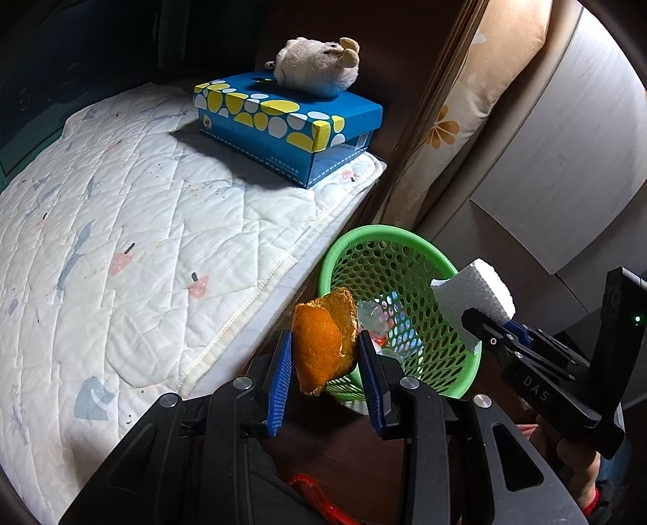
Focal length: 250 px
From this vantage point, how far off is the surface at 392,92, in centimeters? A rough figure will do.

28cm

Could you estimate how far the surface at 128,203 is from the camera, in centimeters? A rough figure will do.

22cm

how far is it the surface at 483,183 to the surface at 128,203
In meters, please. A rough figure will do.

0.70m

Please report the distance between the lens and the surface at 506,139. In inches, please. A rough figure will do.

16in

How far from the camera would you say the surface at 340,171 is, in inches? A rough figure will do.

12in

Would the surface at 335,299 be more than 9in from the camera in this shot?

no

